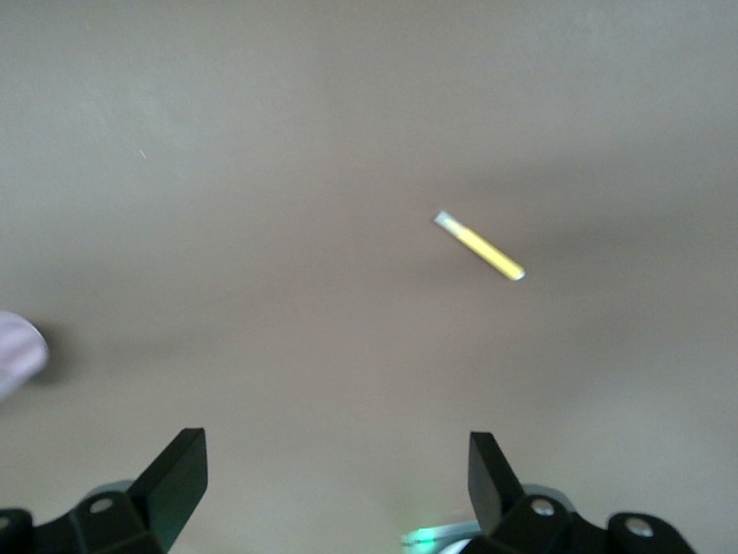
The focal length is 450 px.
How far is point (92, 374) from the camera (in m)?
0.586
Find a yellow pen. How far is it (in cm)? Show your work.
Location: (462, 233)
Edges: (437, 214), (521, 277)
Size in pixels = sqrt((521 - 437)**2 + (277 - 214)**2) = 105 px
Actual size ~ 13.5 cm
Depth = focal length * actual size / size in pixels = 450 * 13.5 / 105 = 57.9 cm
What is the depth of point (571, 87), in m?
0.494
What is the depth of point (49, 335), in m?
0.564
